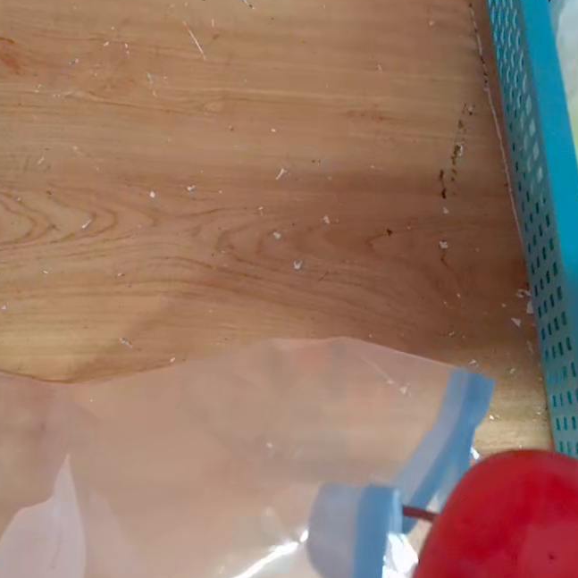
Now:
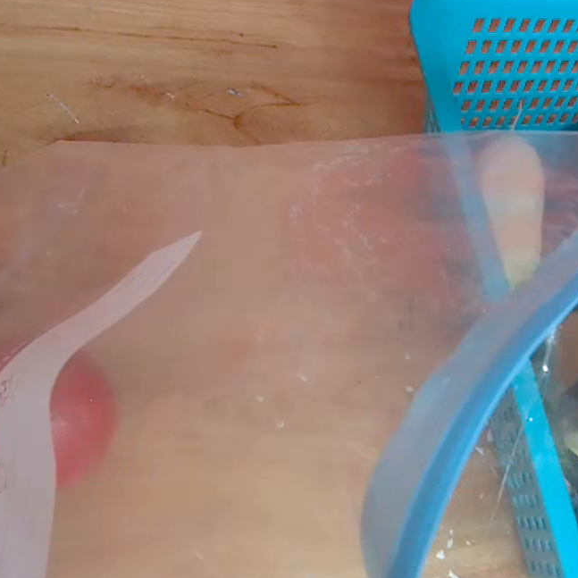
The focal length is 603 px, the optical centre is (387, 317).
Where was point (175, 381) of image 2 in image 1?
[186, 205]
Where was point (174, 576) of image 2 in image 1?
[171, 406]
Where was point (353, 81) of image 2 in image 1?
out of view
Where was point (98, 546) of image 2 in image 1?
[94, 365]
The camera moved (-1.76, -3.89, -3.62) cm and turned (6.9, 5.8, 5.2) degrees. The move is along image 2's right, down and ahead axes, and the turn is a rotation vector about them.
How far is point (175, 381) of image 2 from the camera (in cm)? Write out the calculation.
Same point in image 1: (186, 205)
Lens distortion: small, but non-square pixels can throw off triangulation
Estimated depth ≈ 33.2 cm
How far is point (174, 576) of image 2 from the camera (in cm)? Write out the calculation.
Same point in image 1: (171, 406)
Lens distortion: small, but non-square pixels can throw off triangulation
Estimated depth ≈ 30.2 cm
